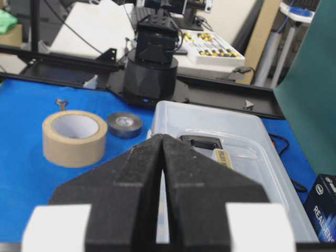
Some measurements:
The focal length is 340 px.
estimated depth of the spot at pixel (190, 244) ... 7.2 cm
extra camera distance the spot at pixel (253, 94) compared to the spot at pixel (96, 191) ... 89.8 cm
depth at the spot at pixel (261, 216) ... 7.8 cm
